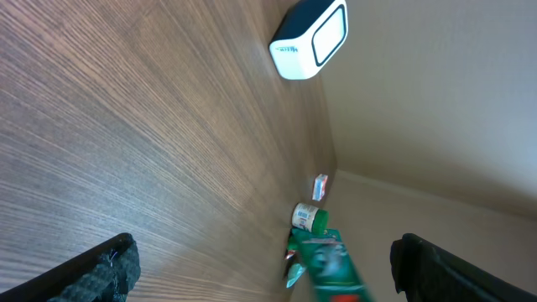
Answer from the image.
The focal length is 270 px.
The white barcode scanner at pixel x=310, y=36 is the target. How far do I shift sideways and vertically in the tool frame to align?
6.1 cm to the right; 4.9 cm up
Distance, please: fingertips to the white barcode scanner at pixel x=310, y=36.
roughly 37.3 cm
